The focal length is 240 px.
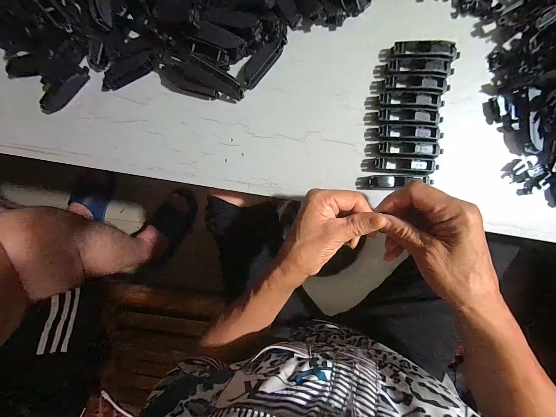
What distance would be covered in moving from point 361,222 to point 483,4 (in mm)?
283

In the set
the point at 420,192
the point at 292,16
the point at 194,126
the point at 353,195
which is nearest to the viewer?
the point at 420,192

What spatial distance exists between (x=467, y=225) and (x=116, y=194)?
1064 millimetres

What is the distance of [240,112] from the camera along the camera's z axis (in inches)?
12.10

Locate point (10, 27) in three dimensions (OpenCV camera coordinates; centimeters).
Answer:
(-33.0, -22.4, 30.1)

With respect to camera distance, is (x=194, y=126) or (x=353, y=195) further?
(x=194, y=126)

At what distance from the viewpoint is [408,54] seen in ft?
0.913

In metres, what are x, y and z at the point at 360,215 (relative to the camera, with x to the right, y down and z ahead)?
(0.079, 0.007, 0.232)

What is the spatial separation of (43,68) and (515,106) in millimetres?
566

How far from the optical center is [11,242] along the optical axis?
1.246ft

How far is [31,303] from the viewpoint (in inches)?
15.64

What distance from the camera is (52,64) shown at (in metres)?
0.310

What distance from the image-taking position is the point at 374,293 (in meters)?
0.470

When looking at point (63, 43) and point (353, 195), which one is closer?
point (353, 195)

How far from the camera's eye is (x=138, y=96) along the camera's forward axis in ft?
1.030

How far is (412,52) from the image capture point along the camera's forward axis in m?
0.277

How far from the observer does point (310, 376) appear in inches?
8.84

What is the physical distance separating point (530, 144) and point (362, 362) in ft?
0.983

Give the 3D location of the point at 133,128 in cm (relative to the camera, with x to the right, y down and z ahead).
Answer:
(-19.0, -10.6, 32.1)

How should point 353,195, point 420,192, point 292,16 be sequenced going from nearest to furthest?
1. point 420,192
2. point 353,195
3. point 292,16

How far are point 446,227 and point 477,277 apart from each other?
1.70 inches

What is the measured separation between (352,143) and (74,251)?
21.05 inches
